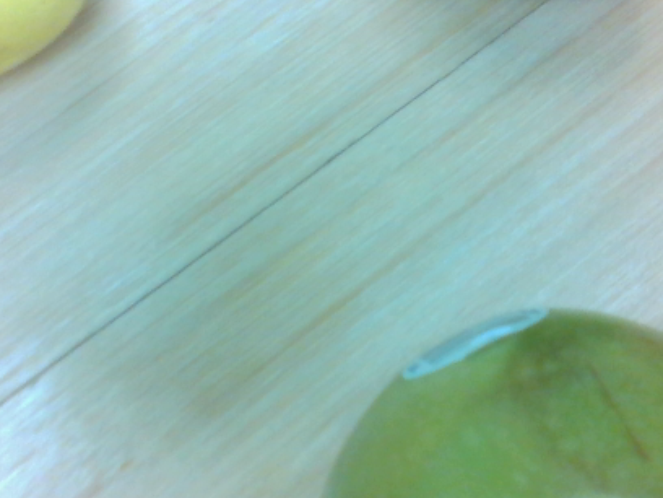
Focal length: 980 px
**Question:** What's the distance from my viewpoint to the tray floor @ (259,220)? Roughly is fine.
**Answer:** About 10 inches from the camera.

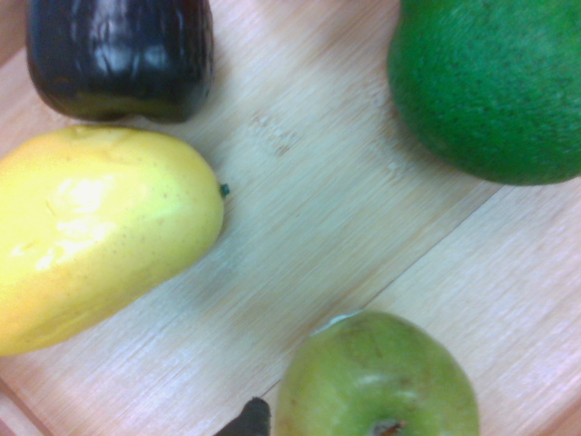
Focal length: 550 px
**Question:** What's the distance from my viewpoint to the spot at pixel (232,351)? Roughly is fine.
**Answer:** About 9 inches from the camera.

